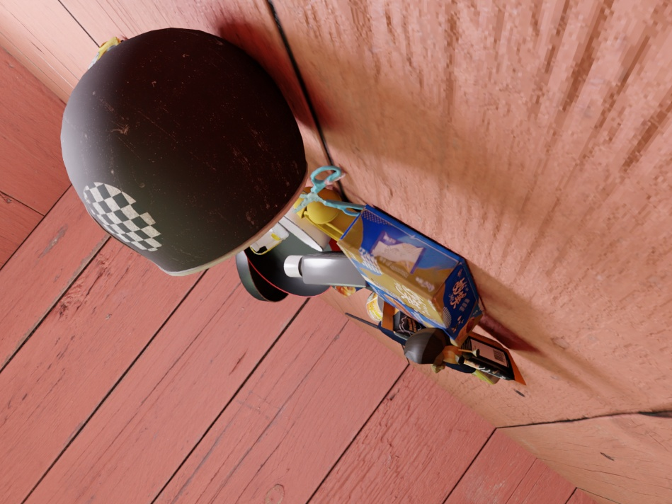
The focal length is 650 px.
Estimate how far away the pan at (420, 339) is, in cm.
128.8
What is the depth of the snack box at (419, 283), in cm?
87.8
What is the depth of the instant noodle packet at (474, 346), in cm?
99.8
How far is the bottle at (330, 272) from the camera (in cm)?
103.8
